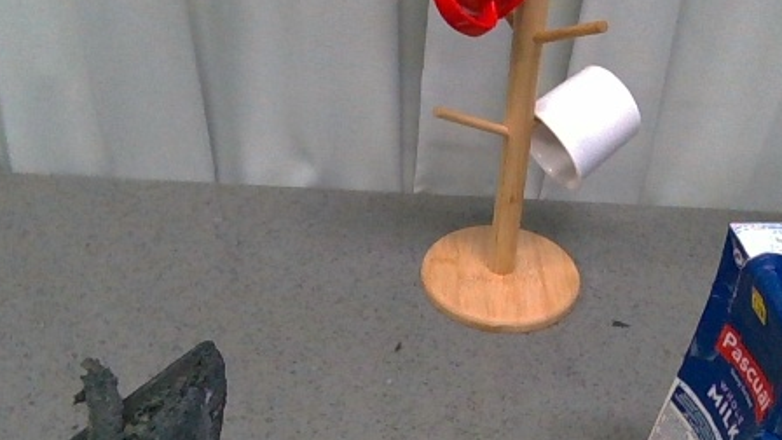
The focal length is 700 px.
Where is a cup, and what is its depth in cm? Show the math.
Location: (589, 116)
Endpoints: (538, 162), (623, 83)
Size in pixels = sqrt((623 - 538)^2 + (162 - 83)^2) = 116 px
Real size ≈ 8.9 cm
Depth = focal length * real size / size in pixels = 700 * 8.9 / 116 = 53.7 cm
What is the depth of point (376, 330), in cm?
52.0
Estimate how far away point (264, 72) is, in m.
0.630
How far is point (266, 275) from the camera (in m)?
0.568
